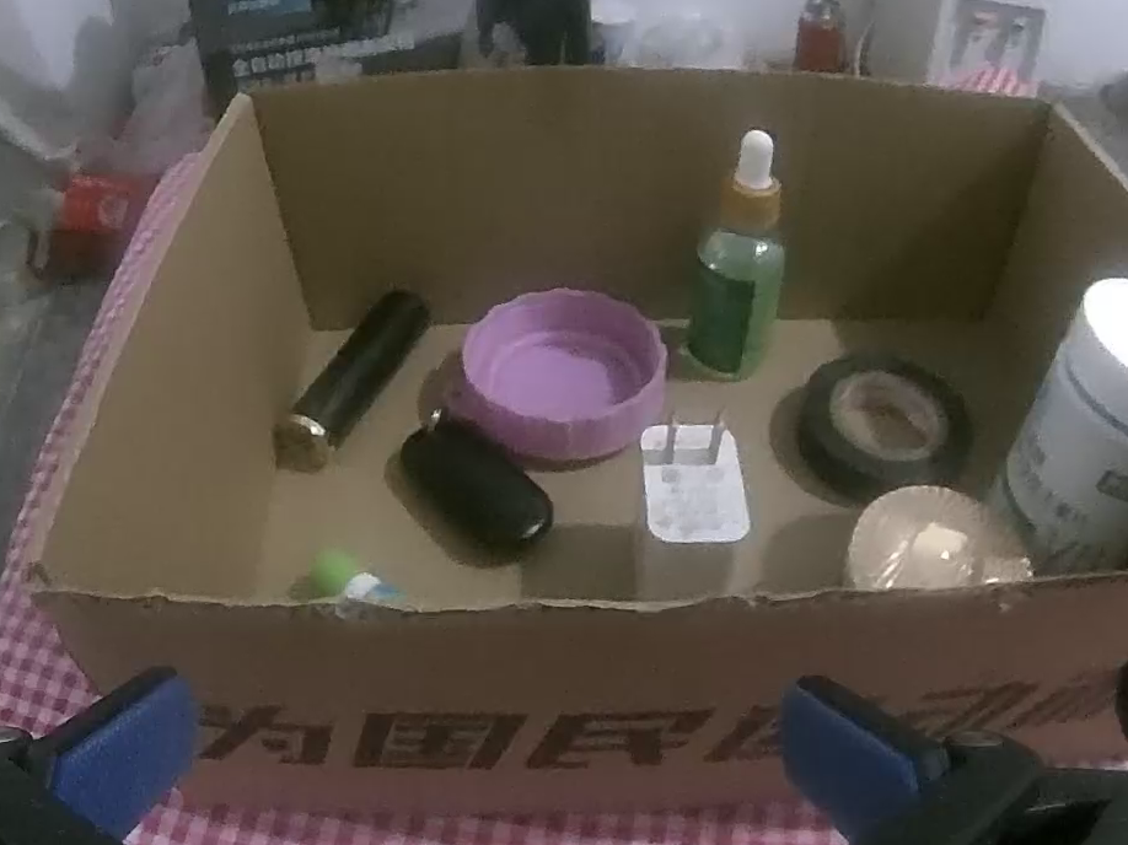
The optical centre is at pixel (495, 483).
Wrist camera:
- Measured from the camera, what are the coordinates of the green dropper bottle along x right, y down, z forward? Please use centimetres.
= [8.5, -6.7, 30.4]
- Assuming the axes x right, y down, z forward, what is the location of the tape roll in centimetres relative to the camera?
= [14.4, -1.6, 31.4]
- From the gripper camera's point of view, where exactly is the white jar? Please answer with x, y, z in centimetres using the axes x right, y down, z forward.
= [16.0, -1.2, 19.1]
